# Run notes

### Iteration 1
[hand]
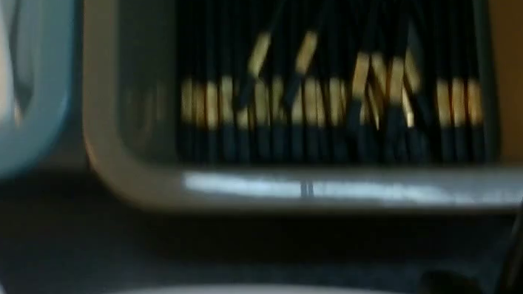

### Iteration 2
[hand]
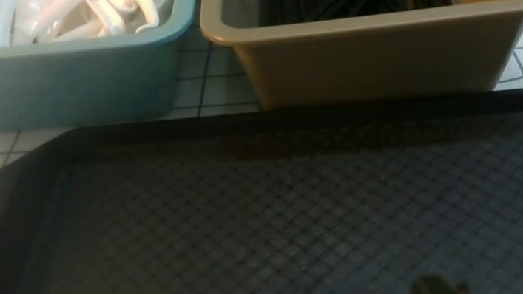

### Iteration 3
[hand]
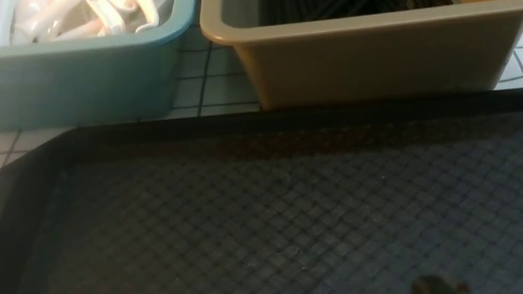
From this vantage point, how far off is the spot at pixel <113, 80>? Its depth is about 48.2 centimeters.
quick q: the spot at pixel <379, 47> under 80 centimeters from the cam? yes
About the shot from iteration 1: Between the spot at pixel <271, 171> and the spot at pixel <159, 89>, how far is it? Just about 9.3 centimeters.
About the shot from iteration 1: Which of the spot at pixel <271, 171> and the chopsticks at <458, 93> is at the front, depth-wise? It looks like the spot at pixel <271, 171> is nearer.
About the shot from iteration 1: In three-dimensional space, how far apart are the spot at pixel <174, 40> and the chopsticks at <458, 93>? 14.5 centimeters or so.
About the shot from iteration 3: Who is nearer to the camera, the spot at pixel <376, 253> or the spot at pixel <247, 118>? Closer: the spot at pixel <376, 253>
